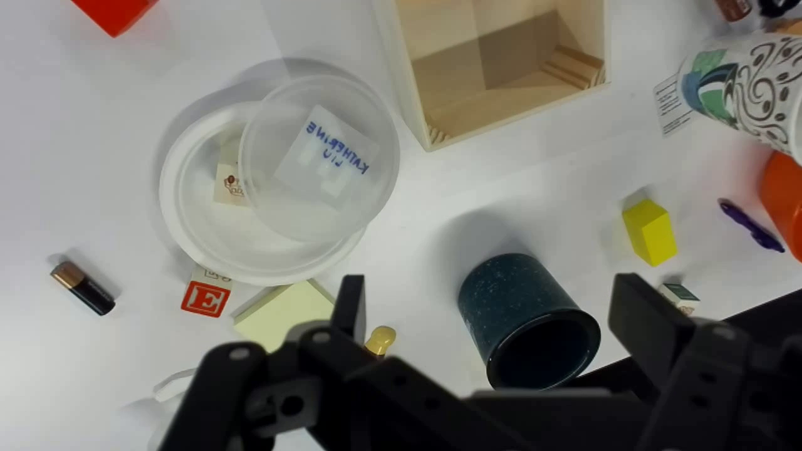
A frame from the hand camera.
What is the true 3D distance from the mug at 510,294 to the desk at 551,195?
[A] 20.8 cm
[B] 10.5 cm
B
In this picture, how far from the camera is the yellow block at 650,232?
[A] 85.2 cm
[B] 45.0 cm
B
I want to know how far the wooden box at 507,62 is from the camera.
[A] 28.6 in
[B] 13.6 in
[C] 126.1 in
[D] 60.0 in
B
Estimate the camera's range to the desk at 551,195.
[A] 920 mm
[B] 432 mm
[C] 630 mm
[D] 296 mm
B
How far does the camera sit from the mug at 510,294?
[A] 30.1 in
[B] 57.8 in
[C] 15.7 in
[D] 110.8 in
C
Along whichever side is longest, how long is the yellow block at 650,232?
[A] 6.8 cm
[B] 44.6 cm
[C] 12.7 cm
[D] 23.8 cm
A
